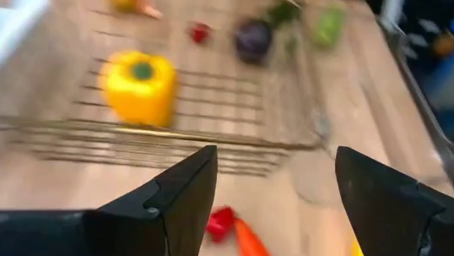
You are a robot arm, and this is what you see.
**Exercise: find the lateral displacement from the fingertips to the red pepper near (221, 221). Give it in centimetres. Round it. Count left as positive.**
+4

**How far are the pincers' tips from the yellow pepper near (137, 78), in centimetres? Round it.**
22

**Shift the hand to face the long orange carrot near (249, 247): how much over and up or down, in centimetres? Round it. Positive means left and up.**
(+1, -15)

